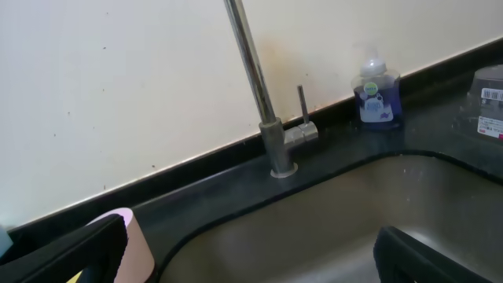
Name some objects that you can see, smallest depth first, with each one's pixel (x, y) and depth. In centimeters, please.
- clear plastic container: [482, 115], 35.4 cm
- chrome faucet: [277, 141], 41.9 cm
- metal sink: [326, 231], 45.0 cm

